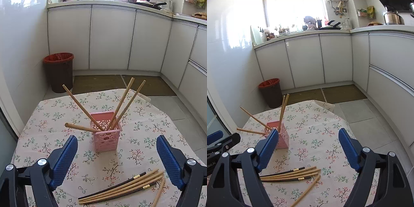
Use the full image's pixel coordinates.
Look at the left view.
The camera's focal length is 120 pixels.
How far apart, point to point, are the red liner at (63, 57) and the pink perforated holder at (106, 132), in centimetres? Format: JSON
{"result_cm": 98.4}

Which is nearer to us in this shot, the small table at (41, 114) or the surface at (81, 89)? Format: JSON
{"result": "small table at (41, 114)"}

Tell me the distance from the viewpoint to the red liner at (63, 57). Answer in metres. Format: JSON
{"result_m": 1.055}

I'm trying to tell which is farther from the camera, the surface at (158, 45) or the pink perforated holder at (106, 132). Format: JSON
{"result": "surface at (158, 45)"}

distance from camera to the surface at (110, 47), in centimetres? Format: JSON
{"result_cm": 111.0}

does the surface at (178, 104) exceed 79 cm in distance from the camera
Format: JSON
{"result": true}

